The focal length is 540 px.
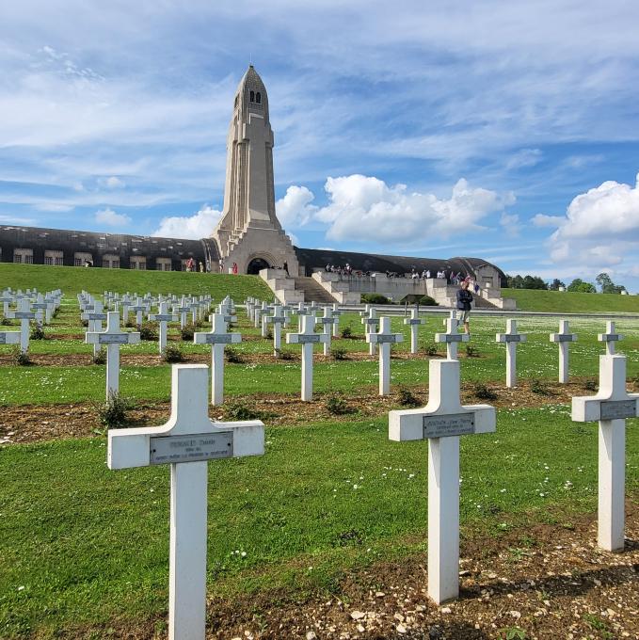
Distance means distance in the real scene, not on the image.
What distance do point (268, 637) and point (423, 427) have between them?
4.33 feet

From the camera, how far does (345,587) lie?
3.05 metres

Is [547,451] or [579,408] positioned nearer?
[579,408]

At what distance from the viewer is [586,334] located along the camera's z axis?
18.3m

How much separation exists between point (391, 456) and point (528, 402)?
372cm

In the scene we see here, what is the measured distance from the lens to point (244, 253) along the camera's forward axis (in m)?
48.8

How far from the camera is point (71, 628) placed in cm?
267

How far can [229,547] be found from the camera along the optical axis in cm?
348

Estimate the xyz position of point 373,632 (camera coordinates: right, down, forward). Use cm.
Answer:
(27, 156, 268)

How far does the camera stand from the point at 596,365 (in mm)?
11469

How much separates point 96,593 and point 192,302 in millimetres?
16376

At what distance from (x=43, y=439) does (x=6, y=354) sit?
6.34 metres

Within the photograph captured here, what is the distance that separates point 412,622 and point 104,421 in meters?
4.38

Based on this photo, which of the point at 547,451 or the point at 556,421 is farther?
the point at 556,421

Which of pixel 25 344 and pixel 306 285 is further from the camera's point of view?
pixel 306 285

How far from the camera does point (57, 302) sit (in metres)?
21.2

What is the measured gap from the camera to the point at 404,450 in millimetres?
5520

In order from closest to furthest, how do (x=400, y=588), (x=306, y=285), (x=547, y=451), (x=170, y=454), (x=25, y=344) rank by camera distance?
1. (x=170, y=454)
2. (x=400, y=588)
3. (x=547, y=451)
4. (x=25, y=344)
5. (x=306, y=285)

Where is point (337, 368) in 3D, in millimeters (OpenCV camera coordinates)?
(344, 933, 10352)

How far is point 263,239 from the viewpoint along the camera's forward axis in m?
49.3

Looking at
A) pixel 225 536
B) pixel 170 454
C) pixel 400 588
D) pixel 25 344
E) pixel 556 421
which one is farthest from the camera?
pixel 25 344

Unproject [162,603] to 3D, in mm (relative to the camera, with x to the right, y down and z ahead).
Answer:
(-839, 1514, 2869)

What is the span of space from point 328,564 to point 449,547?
30.0 inches
